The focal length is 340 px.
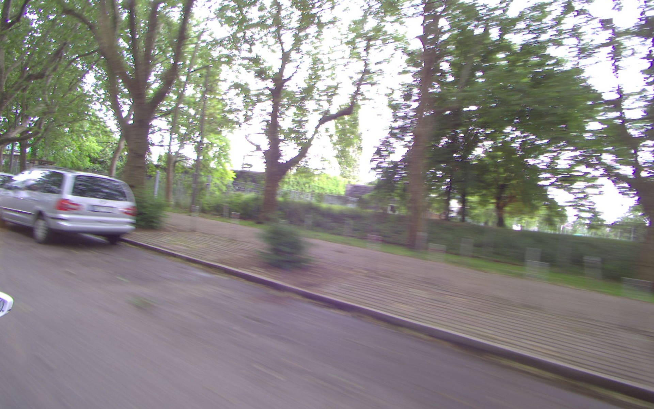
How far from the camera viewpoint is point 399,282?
25.7 feet

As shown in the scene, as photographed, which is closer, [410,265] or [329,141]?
[410,265]

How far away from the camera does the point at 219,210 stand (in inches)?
897

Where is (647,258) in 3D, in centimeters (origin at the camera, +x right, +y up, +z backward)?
(951, -129, -1003)

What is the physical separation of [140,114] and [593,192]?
26.9 meters

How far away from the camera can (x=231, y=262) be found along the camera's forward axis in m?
8.03

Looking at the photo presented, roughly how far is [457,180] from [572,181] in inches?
407

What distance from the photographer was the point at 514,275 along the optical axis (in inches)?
419

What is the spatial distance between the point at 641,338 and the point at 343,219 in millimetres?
14841

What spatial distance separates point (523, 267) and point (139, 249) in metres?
12.8

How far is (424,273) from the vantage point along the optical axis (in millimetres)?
9467

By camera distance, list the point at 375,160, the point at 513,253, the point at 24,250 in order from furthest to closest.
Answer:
the point at 375,160 > the point at 513,253 > the point at 24,250

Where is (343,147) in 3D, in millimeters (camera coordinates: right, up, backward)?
(1088, 4528, -23925)

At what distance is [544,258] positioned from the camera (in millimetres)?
13510

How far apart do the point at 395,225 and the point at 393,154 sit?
23.4ft

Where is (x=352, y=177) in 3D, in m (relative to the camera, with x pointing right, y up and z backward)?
(5.19, 7.54, -72.74)

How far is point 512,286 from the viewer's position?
354 inches

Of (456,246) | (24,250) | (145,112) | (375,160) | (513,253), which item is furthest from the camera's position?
(375,160)

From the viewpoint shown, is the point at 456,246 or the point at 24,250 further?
the point at 456,246

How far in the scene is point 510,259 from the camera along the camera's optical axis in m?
13.7

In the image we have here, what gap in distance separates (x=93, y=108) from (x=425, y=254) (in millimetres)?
46866

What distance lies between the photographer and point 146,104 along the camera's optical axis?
473 inches

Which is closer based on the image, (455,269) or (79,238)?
(79,238)
